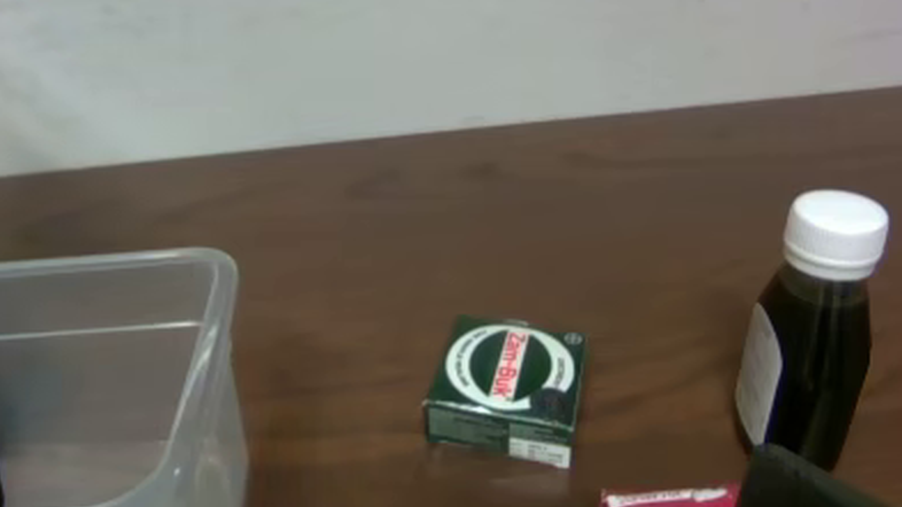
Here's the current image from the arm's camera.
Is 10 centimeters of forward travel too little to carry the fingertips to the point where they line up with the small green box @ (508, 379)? yes
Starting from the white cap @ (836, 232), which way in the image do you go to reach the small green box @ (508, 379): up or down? down
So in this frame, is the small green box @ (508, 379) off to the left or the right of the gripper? right
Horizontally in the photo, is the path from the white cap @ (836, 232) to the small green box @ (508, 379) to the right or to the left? left
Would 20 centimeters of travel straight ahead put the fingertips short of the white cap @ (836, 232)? no
